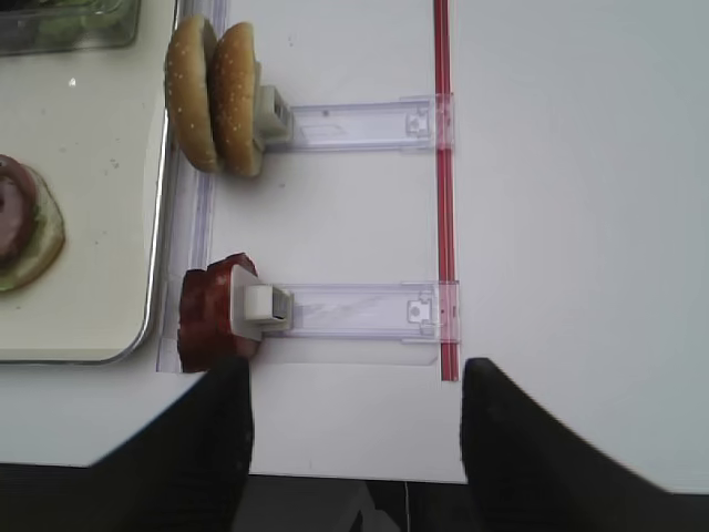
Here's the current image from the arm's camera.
(1) Give a pixel on any meat patties, and its distance along the optical axis in millimeters. Don't guess: give "can't see it" if it isn't shown.
Solution: (211, 310), 292 mm
